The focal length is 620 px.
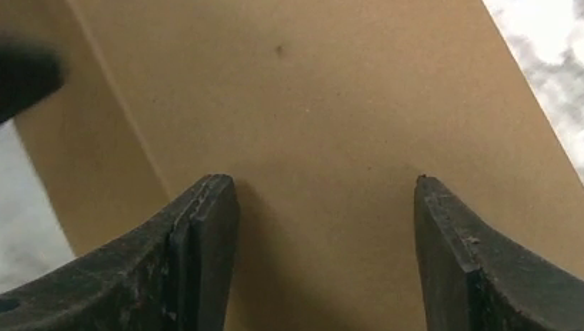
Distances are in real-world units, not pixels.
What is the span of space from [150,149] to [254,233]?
3.3 centimetres

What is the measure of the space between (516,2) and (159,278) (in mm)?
149

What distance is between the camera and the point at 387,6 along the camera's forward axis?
5.78 inches

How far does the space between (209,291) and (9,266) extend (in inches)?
5.52

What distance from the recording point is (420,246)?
0.131 meters

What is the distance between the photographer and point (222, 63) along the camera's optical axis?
153mm

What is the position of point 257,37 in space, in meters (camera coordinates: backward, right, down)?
(-0.151, -0.008, -0.031)

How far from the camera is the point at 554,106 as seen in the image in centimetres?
19.1

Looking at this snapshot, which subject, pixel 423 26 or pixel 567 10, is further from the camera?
pixel 567 10

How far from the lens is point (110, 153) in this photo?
0.163 m

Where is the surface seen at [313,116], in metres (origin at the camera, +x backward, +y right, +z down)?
(-0.150, 0.005, -0.012)

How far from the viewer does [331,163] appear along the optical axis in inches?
5.91

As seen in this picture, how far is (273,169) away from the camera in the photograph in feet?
0.499

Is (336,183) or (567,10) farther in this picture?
(567,10)

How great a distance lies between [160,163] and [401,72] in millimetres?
63

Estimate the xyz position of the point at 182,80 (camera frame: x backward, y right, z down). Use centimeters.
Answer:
(-15.4, -2.7, -2.1)

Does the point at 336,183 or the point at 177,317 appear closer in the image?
the point at 177,317

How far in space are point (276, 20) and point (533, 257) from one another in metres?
0.086

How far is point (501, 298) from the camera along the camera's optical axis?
74 millimetres

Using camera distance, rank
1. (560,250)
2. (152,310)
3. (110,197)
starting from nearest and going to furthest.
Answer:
(152,310), (560,250), (110,197)

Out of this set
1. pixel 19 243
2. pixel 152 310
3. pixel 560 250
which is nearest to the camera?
pixel 152 310

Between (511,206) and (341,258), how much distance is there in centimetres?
4.2

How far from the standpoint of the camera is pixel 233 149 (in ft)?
0.503
